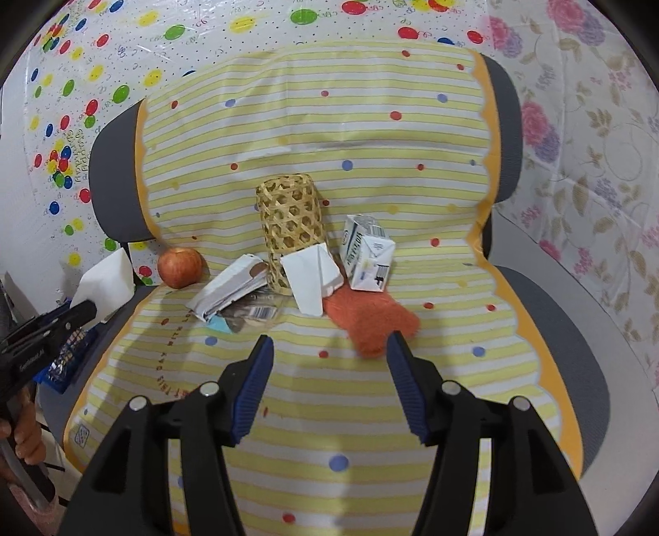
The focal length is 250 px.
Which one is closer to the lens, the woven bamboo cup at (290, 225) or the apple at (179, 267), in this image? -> the woven bamboo cup
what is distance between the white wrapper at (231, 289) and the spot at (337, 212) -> about 0.178 metres
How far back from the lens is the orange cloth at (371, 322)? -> about 0.252 metres
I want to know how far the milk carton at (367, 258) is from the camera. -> about 0.277 metres
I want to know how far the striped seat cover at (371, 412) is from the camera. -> about 0.188 metres
